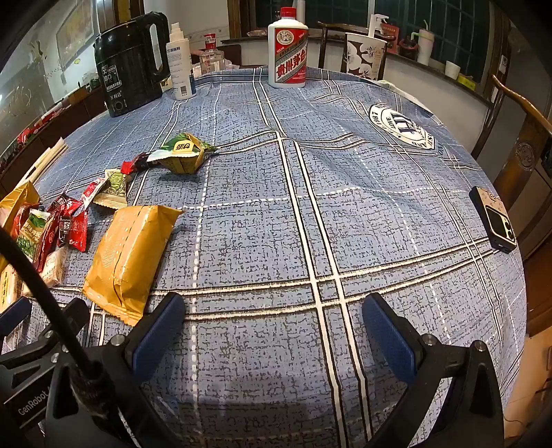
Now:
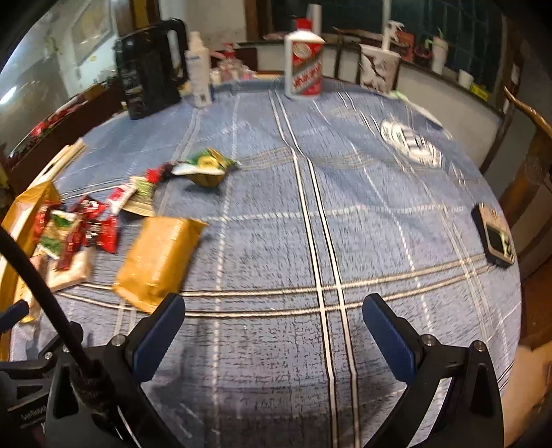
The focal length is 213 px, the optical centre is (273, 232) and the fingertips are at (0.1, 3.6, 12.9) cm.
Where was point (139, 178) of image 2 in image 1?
[113, 170]
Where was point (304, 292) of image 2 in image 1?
[296, 285]
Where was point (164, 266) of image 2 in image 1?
[130, 261]
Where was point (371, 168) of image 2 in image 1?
[362, 149]
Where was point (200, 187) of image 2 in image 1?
[176, 175]
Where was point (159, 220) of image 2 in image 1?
[128, 209]
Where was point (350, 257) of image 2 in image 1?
[346, 242]
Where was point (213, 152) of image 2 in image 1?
[190, 136]
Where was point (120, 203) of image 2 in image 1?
[92, 196]
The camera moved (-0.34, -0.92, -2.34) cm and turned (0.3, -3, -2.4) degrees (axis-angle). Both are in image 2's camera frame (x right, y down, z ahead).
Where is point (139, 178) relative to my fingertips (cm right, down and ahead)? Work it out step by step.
Same point in image 1: (113, 170)
Lens distortion: too large to triangulate
Depth ≈ 20.3 cm
Right of the camera ≈ -15.3 cm
Down from the camera ≈ -6.2 cm
Offset = (right, down, depth) − fingertips = (-15.3, -6.2, 20.3) − (0.1, 3.6, 12.9) = (-15.4, -9.8, 7.4) cm
Is that point where the fingertips would close? no
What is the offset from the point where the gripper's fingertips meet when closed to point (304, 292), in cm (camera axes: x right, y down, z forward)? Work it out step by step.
Same point in image 1: (296, 285)
Lens distortion: small
With the camera's turn undone = (296, 285) rotated by (-0.3, 3, 2.4) degrees = (305, 288)
Shift in y = 288 − 292 = -4 px, too small to triangulate
Depth ≈ 14.3 cm
Right of the camera = (x − centre x) × depth ÷ focal length = (304 − 273) × 14.3 ÷ 213 = 2.1 cm
Down from the camera = (y − centre y) × depth ÷ focal length = (292 − 232) × 14.3 ÷ 213 = 4.0 cm
Offset = (right, down, depth) − fingertips = (2.1, 4.0, 14.3) − (0.1, 3.6, 12.9) = (2.0, 0.4, 1.4) cm
Is that point where the fingertips would close? maybe
